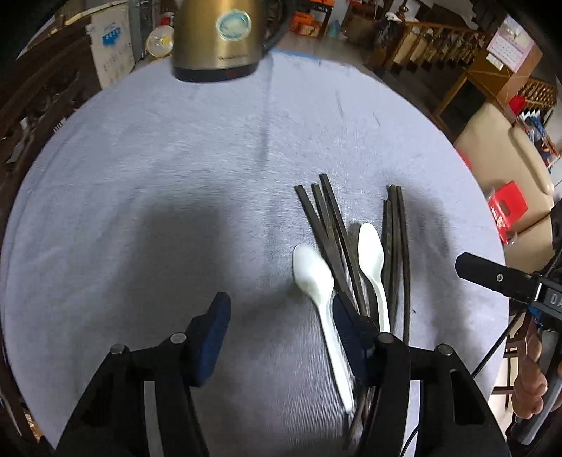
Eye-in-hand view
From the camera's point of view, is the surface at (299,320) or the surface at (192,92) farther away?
surface at (192,92)
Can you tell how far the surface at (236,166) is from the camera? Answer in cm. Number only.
20.7
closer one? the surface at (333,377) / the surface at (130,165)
surface at (333,377)
